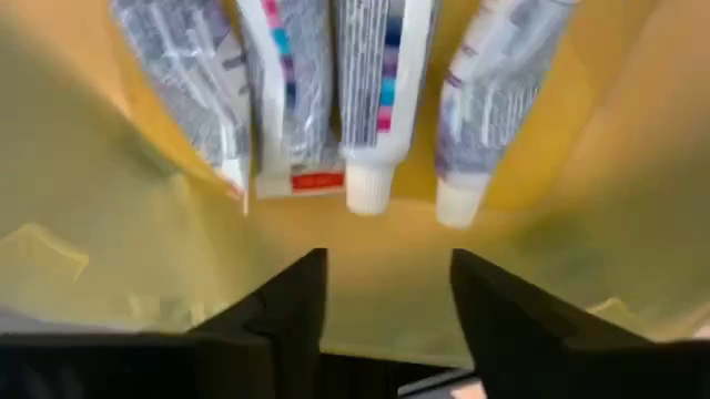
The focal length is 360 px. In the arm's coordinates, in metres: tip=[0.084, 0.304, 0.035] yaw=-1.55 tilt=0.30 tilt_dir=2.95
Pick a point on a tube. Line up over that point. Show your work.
Tube: at (501, 62)
Going straight down, the gripper lands at: (388, 176)
Gap right in the image ~ 0.027 m
Gap up in the image ~ 0.052 m
Image right, in the arm's axes = (cos(yaw), sin(yaw)) = (cos(-1.55), sin(-1.55)) = (0.021, -1.000)
Image up, in the arm's axes = (-sin(yaw), cos(yaw)) = (1.000, 0.021)
Move = gap right * image right + gap up * image up = 0.027 * (0.021, -1.000) + 0.052 * (1.000, 0.021) = (0.053, -0.026) m
New position = tip + move = (0.084, 0.304) + (0.053, -0.026) = (0.137, 0.278) m
Length of the move = sqrt(0.053**2 + (-0.026)**2) = 0.059 m
Lined up before the move (within 0.02 m)? 0.059 >= 0.02, so no
